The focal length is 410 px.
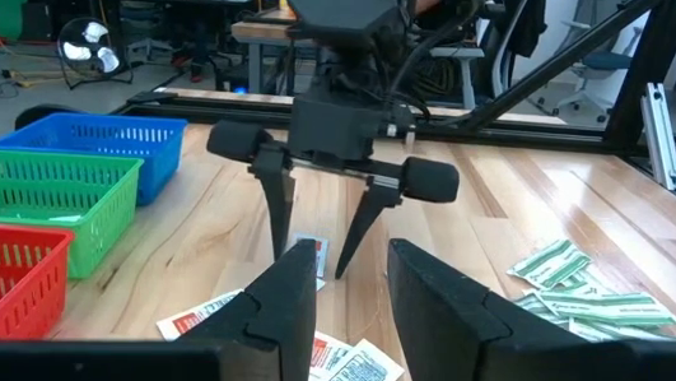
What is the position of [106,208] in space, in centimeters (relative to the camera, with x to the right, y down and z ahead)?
(-17.0, 1.3, 29.2)

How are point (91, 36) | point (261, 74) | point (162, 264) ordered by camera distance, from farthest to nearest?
point (91, 36) > point (261, 74) > point (162, 264)

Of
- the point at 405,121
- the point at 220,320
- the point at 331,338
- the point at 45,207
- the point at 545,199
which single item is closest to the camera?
the point at 220,320

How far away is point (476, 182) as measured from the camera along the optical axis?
0.494 metres

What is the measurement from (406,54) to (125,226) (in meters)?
0.267

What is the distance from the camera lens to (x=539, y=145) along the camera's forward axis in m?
0.611

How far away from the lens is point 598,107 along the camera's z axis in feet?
11.202

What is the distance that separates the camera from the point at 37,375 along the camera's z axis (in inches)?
1.35

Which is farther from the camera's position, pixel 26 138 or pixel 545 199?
pixel 545 199

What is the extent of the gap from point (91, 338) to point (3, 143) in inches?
9.35

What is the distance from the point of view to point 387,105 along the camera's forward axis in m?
0.279

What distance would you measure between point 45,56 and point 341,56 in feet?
16.543

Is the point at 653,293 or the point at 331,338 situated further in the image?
the point at 653,293

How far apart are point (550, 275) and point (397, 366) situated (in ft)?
0.543

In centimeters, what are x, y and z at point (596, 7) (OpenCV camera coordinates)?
(197.6, -140.6, 322.3)

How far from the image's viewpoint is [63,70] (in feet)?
11.845

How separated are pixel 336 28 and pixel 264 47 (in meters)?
1.778

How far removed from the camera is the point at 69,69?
362.7cm

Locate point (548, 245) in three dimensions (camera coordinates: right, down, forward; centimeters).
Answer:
(19.2, 5.0, 38.7)

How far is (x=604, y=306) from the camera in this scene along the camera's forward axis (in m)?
0.306

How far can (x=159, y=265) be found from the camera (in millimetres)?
314

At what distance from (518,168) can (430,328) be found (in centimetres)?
51.6

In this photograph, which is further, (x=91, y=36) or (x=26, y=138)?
(x=91, y=36)
